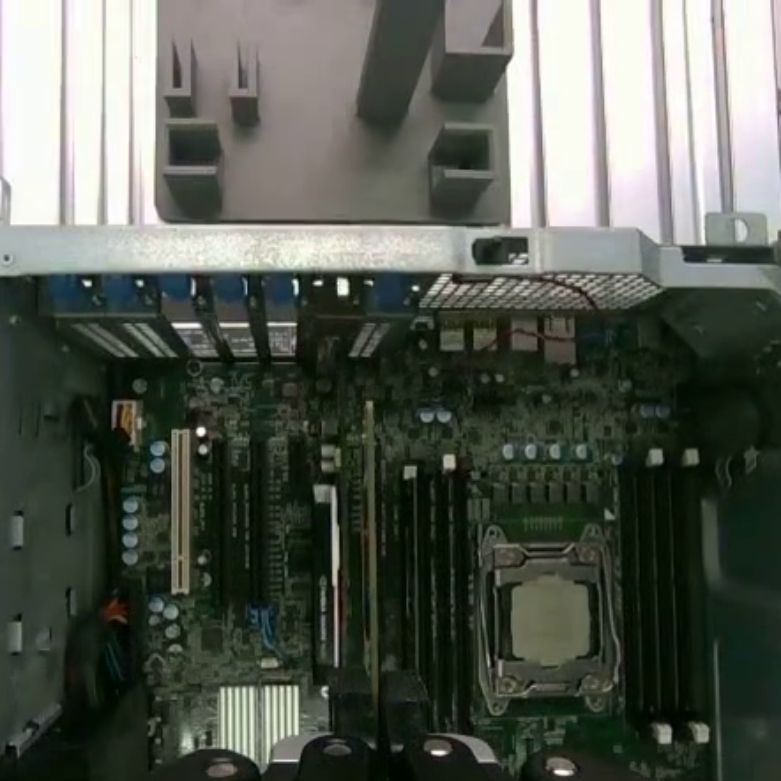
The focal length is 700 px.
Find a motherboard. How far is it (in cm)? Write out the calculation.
Pixel: (460, 508)
Edges: (124, 571), (698, 550)
Span in the image = sqrt((698 - 124)^2 + (571 - 550)^2) = 574 px
True span: about 31.7 cm
Distance = focal length * true span / span in the image = 700 * 31.7 / 574 = 38.7 cm
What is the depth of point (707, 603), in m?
0.387
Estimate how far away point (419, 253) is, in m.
0.239
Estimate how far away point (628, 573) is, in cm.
38.8
